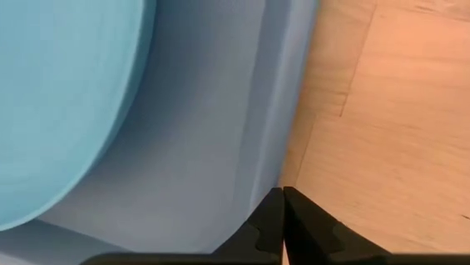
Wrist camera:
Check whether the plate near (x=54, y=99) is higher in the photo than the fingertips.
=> Yes.
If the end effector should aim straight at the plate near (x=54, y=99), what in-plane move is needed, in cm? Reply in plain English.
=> Jog 11 centimetres left and 3 centimetres up.
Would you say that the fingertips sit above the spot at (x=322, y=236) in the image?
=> Yes.
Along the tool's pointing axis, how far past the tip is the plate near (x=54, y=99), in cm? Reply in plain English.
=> The plate near (x=54, y=99) is 4 centimetres ahead.
